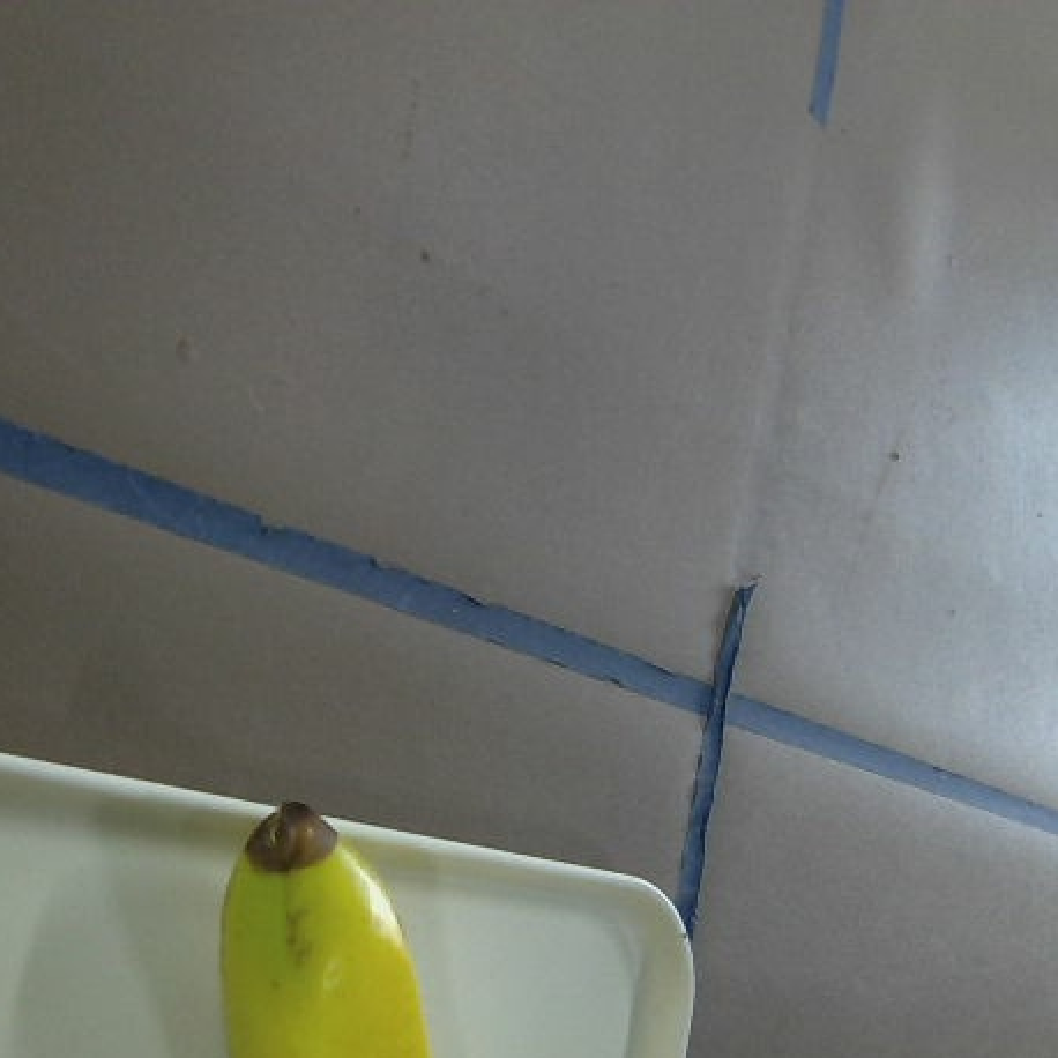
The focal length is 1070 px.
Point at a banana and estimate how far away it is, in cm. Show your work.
Position in the image: (322, 1006)
Edge pixels: (223, 980), (405, 947)
Size in the image = sqrt((405 - 223)^2 + (980 - 947)^2) = 185 px
Actual size ≈ 3.4 cm
Depth = focal length * actual size / size in the image = 1070 * 3.4 / 185 = 19.7 cm
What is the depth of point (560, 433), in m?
0.29
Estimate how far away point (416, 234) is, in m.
0.27
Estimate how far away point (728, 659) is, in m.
0.34
